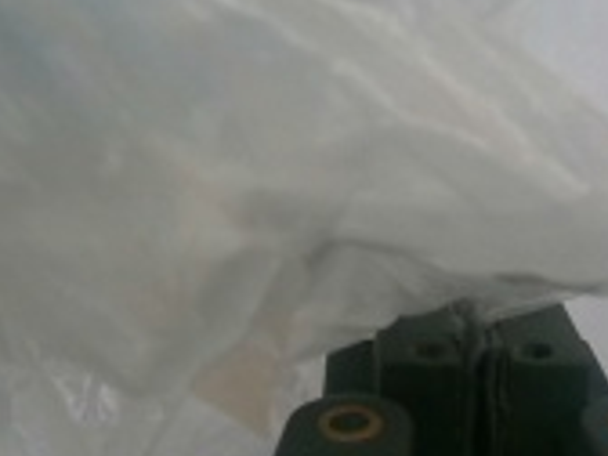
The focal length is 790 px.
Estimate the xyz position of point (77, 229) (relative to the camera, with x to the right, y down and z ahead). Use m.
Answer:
(-0.039, 0.000, 0.141)

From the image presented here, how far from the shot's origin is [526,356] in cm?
7.9

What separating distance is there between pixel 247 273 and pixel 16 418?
1.58 inches

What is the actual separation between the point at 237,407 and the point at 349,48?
3.00 inches

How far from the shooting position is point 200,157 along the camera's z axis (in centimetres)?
14.7

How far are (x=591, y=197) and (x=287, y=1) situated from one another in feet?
0.252

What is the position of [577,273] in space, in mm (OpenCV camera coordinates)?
(41, 7, 115)

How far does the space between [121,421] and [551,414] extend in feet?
0.217

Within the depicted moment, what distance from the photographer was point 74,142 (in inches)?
6.10

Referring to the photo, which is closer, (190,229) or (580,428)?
(580,428)

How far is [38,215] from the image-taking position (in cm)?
14.4

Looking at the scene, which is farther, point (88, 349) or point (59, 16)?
point (59, 16)

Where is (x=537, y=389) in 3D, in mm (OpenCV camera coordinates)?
(23, 16, 75)

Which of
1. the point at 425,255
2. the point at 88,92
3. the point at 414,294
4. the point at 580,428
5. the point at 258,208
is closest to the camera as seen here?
the point at 580,428

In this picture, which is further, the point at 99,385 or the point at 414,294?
the point at 99,385

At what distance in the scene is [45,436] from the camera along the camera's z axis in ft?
0.384

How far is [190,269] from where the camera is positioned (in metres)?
0.131

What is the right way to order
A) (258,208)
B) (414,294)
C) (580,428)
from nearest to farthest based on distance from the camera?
(580,428) → (414,294) → (258,208)

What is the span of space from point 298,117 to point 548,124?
0.150 feet

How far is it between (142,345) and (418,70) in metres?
0.071

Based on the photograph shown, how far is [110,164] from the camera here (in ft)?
0.490

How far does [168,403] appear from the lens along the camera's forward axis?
11.6 cm

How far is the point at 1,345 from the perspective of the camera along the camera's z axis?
0.129 metres
